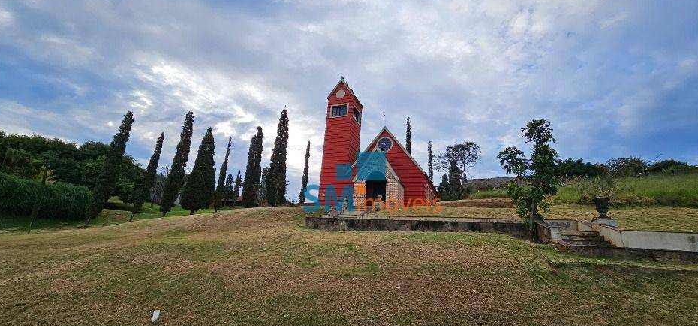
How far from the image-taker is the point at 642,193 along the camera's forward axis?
19126 mm

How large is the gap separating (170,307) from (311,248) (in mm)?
4376

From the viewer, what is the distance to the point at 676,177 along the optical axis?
21.0m

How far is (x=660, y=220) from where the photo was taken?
13.3 m

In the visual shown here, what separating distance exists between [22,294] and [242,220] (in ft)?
33.9

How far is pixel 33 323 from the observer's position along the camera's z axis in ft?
22.2

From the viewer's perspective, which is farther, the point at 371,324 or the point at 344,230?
the point at 344,230

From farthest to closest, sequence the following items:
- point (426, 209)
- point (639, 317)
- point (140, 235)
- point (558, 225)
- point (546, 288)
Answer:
point (426, 209) → point (140, 235) → point (558, 225) → point (546, 288) → point (639, 317)

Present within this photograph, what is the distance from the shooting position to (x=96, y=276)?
30.1ft

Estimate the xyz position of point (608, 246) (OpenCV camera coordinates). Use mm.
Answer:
(7262, 2345, 8894)

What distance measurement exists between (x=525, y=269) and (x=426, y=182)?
1662 centimetres

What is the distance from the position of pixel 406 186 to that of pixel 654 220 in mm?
13238

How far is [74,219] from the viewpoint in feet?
105

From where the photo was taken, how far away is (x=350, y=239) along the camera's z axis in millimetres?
11350

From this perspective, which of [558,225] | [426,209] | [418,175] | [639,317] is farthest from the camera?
[418,175]

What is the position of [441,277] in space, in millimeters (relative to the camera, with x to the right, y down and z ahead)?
(2143, 2646, 7341)

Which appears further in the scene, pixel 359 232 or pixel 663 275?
pixel 359 232

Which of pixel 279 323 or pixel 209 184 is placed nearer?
pixel 279 323

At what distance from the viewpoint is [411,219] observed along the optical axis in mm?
13559

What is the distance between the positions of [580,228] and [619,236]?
117 inches

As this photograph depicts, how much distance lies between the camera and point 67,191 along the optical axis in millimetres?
31480

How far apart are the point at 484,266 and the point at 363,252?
3353 millimetres

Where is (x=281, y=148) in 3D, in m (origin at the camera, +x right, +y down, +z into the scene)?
(-9.12, -1.96, 42.65)
